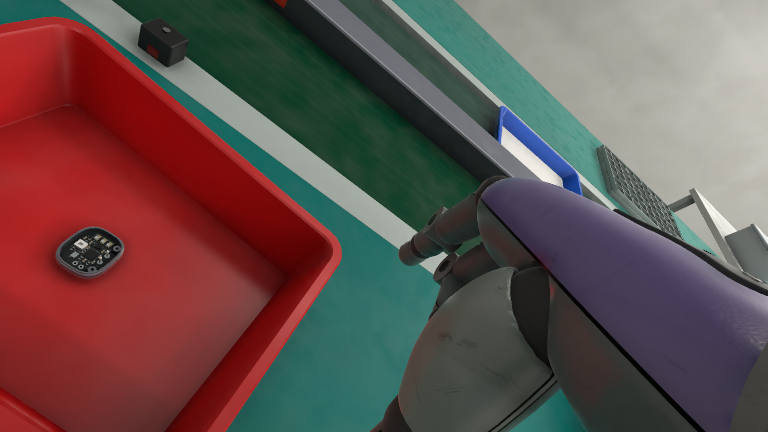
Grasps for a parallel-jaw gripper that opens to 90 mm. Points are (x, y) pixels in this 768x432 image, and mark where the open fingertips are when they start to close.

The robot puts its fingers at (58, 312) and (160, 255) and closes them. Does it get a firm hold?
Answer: No

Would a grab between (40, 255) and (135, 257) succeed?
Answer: Yes

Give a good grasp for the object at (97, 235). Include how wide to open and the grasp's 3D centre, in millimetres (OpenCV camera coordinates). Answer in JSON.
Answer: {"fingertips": [[53, 229], [126, 280]], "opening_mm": 49, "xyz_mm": [-175, 24, 224]}

